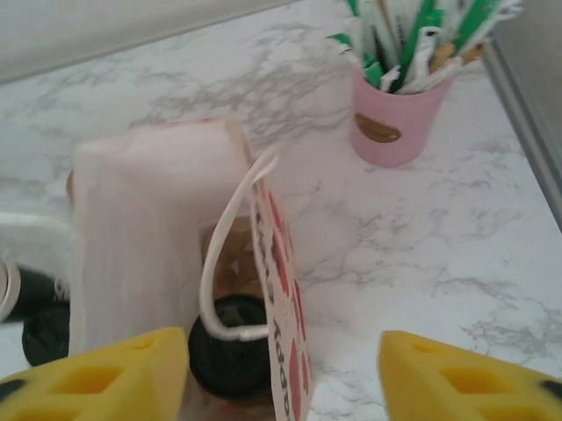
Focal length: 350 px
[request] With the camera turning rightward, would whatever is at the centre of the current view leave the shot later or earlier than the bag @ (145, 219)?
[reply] later
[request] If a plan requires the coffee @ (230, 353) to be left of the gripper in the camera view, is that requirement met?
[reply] yes
